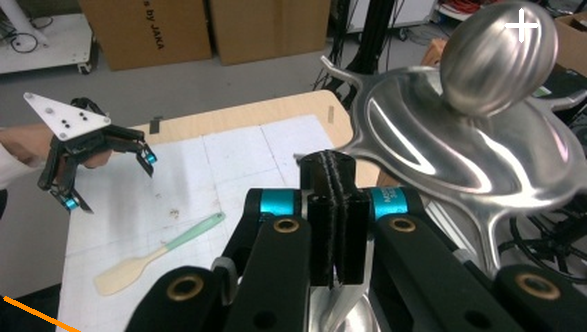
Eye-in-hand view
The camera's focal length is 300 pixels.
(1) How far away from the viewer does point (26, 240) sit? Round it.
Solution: 112 centimetres
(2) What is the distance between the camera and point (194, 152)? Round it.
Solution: 61 centimetres
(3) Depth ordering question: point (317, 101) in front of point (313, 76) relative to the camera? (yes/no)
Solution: yes
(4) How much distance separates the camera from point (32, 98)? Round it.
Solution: 37 centimetres
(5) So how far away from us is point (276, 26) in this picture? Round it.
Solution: 186 centimetres
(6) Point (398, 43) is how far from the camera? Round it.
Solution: 218 centimetres
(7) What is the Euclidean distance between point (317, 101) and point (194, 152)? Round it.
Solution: 33 centimetres
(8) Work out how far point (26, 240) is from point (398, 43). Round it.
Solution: 236 centimetres
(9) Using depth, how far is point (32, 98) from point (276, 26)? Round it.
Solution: 170 centimetres
